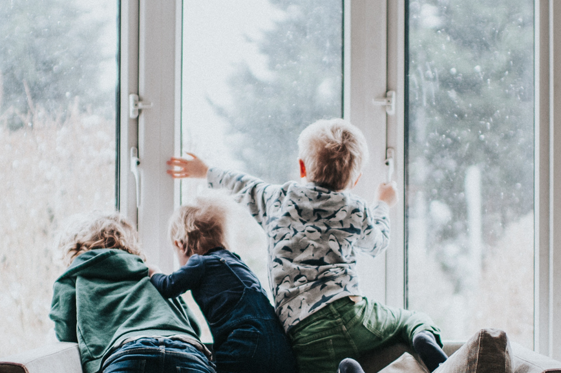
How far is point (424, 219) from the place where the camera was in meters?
2.85

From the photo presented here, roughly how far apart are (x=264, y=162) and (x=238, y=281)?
550 mm

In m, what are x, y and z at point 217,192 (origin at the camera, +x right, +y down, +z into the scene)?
(-0.19, 0.02, 2.71)

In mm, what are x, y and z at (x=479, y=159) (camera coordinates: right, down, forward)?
(623, -79, 2837)

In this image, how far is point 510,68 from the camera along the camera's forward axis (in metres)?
2.85

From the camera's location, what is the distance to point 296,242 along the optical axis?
253cm

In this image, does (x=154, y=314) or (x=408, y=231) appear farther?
(x=408, y=231)

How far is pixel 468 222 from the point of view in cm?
282

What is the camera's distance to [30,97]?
2751mm

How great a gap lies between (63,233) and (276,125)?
782mm

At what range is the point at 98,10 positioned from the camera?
2.86 meters

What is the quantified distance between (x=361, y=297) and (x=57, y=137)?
1.06 meters

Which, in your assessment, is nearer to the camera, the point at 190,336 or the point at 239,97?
the point at 190,336

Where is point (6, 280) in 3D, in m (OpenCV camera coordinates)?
(-0.83, 0.28, 2.67)

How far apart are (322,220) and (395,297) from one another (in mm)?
447

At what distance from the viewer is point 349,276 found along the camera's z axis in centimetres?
252

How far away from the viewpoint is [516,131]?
9.26 ft

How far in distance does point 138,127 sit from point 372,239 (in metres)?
0.82

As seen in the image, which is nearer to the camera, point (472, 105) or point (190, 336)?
point (190, 336)

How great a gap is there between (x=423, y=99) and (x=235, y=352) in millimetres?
1069

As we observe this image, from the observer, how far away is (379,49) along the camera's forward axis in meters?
2.90
